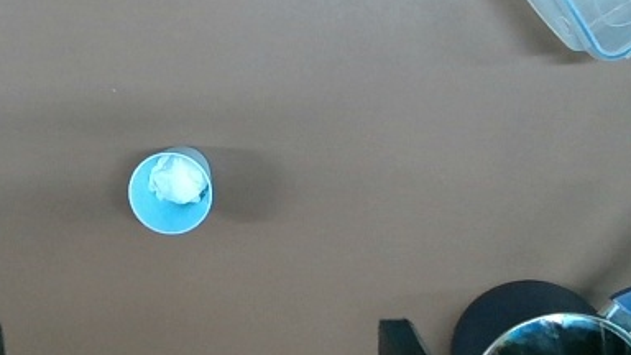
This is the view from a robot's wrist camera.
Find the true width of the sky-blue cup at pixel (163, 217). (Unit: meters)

around 0.080 m

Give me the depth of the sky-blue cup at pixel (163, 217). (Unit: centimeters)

around 61.3 cm

